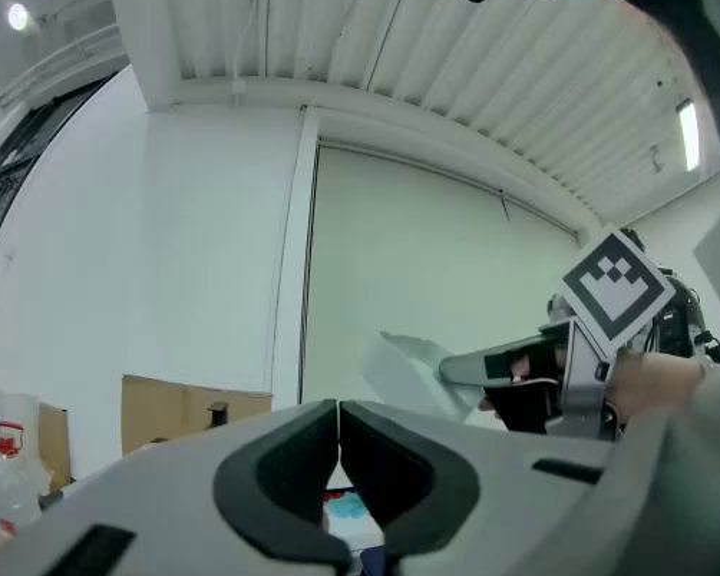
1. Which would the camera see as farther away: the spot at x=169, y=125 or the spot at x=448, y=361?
The spot at x=169, y=125
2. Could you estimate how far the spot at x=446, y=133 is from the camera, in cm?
Approximately 156.3 cm
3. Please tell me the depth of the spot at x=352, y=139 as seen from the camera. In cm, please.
Approximately 148.1 cm
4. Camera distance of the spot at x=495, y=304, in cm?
Approximately 148.7 cm
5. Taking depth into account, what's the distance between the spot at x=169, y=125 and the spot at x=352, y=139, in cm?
Approximately 131.5 cm
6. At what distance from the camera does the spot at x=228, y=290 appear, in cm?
Approximately 78.2 cm
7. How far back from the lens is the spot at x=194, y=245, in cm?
Approximately 78.8 cm
